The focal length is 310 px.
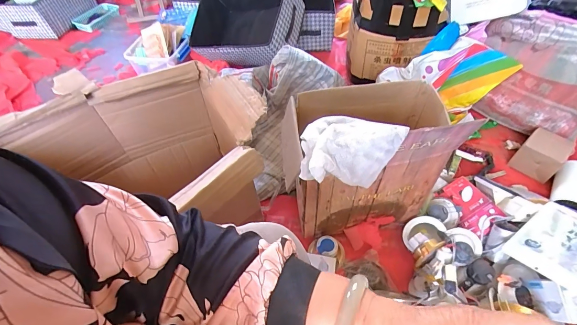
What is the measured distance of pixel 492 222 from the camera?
809 millimetres

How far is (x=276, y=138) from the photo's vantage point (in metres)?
1.080

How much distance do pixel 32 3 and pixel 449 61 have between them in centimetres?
232.4

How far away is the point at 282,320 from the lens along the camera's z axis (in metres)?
0.261

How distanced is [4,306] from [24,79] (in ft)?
6.488

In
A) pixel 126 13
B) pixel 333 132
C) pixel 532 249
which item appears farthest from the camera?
pixel 126 13

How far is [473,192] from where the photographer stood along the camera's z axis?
0.864 metres

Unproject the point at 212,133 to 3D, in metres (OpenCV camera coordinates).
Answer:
(-0.207, -0.079, 0.837)

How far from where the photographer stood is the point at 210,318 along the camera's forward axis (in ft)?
0.907

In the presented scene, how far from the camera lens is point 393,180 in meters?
0.645

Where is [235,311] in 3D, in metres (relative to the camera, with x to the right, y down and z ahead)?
(-0.047, 0.130, 0.270)

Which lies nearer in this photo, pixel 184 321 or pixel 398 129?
pixel 184 321

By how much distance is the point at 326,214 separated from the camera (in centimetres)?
75.2

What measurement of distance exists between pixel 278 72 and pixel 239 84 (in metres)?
0.447

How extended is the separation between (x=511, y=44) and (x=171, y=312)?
1.321 meters

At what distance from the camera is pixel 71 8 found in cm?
199.8

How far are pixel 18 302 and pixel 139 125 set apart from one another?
2.133ft

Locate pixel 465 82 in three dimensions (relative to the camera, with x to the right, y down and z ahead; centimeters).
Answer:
(62.7, -28.6, 110.8)

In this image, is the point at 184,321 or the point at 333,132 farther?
the point at 333,132

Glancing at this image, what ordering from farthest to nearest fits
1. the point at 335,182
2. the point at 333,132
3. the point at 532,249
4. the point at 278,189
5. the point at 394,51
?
the point at 394,51 → the point at 278,189 → the point at 532,249 → the point at 335,182 → the point at 333,132

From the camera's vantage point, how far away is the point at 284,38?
1217 millimetres

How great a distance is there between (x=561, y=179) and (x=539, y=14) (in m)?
0.557
